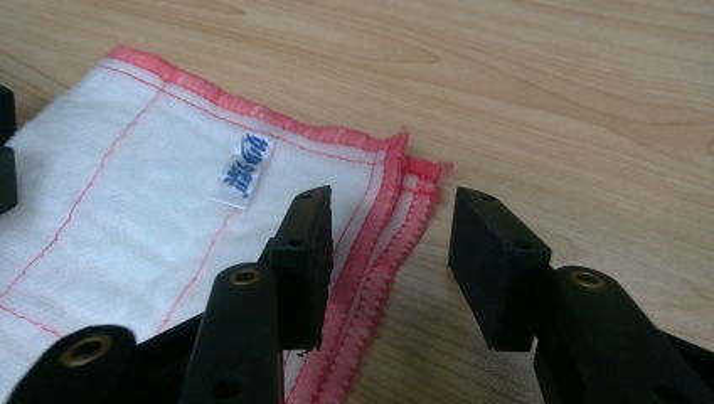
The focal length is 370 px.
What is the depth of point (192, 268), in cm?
11.0
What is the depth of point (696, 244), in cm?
11.1
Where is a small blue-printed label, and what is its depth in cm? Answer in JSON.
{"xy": [234, 191], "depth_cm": 12.0}
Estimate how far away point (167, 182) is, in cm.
11.9
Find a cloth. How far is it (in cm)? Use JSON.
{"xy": [120, 239], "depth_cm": 11.2}
